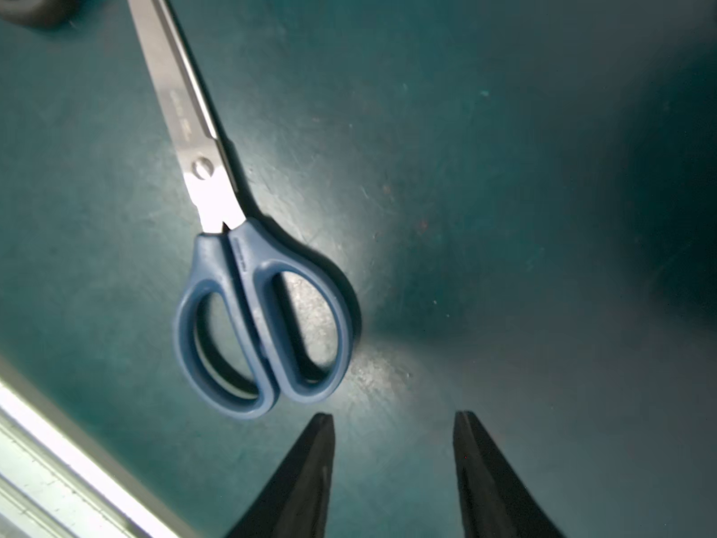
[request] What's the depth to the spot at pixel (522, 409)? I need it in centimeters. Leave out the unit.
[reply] 12.5
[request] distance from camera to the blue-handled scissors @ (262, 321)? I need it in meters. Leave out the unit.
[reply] 0.118
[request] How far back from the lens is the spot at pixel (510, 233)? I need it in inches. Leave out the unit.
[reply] 4.3
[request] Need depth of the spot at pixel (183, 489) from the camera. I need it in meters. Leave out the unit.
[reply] 0.150
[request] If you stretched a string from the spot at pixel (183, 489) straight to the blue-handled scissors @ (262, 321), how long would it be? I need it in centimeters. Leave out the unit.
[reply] 9.6
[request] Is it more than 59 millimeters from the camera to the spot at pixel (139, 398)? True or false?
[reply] True
